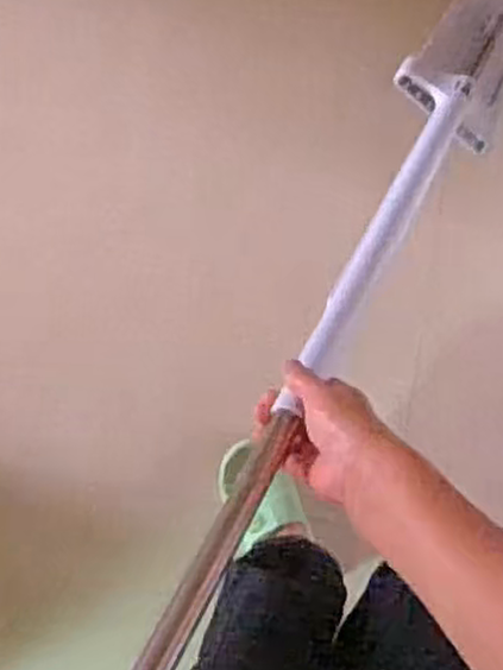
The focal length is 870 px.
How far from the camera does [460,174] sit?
1.269 metres

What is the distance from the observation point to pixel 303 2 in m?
1.449

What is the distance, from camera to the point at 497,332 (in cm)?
127.1

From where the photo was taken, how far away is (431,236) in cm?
128.3

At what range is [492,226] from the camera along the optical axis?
1270 millimetres

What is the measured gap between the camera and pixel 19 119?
131.6cm

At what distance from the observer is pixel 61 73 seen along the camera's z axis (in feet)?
4.436
